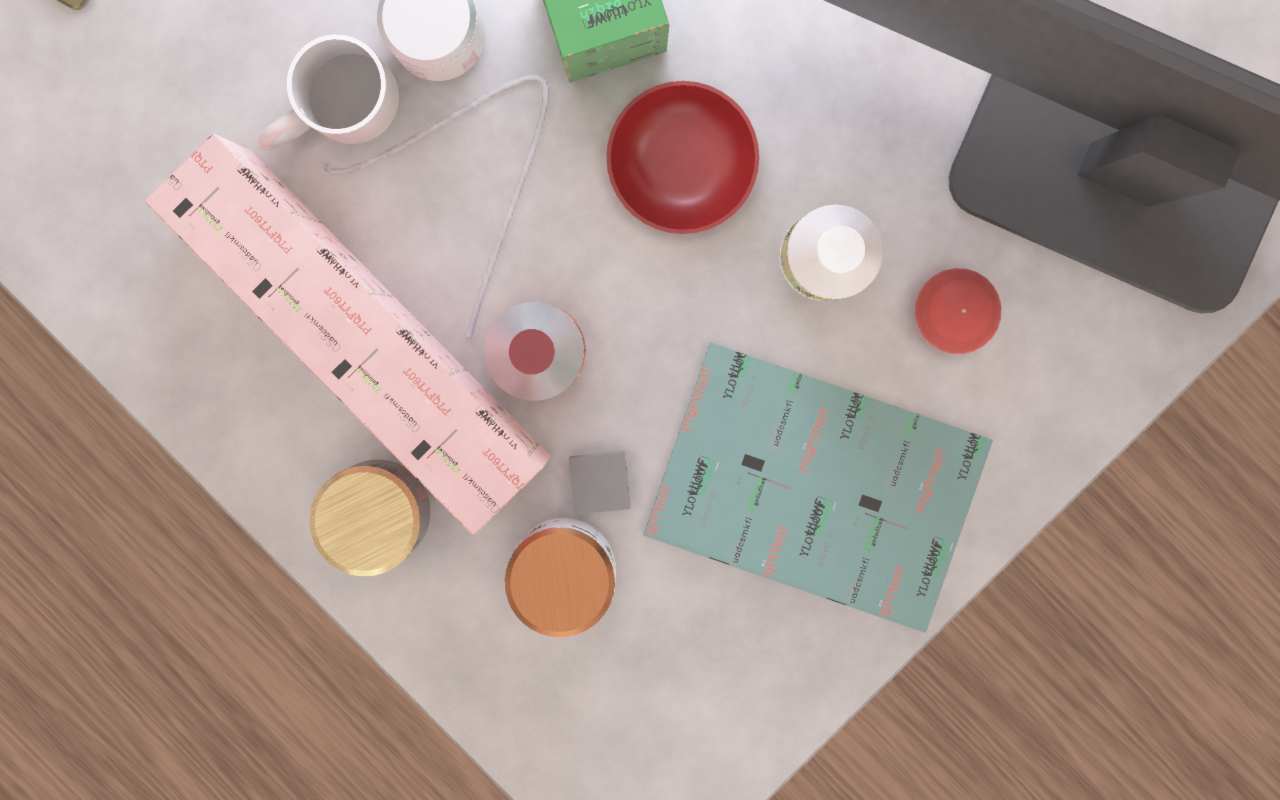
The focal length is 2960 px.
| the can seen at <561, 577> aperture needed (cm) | 7 |
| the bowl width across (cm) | 11 |
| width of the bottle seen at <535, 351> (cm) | 7 |
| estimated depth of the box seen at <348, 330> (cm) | 190 |
